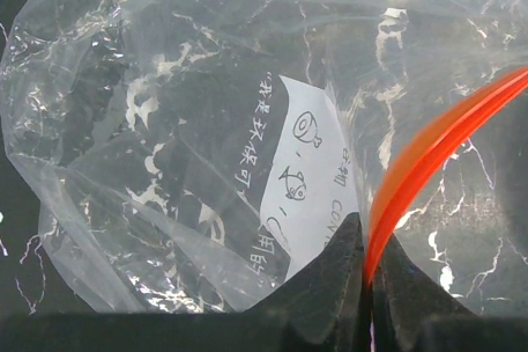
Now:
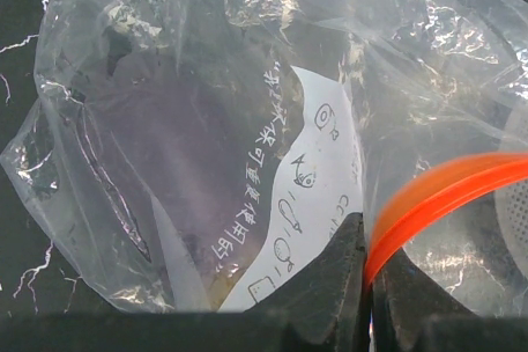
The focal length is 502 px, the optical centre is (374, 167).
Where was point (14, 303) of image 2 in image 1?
[21, 270]
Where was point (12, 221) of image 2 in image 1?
[15, 184]
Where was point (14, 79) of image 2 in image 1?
[12, 26]
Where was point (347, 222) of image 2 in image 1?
on the gripper
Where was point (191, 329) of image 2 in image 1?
on the gripper
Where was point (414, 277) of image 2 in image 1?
on the gripper
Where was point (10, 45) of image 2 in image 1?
out of view
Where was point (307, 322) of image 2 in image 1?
on the gripper
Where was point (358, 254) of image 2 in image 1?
on the gripper
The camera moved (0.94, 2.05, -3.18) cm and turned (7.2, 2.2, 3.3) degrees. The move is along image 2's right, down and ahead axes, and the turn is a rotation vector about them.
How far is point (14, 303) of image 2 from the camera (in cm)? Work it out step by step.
In image 1: (21, 270)
Lens distortion: too large to triangulate
Depth by eye ~ 27.5 cm
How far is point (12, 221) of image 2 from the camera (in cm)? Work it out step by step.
In image 1: (15, 184)
Lens distortion: too large to triangulate
Depth by eye ~ 27.5 cm
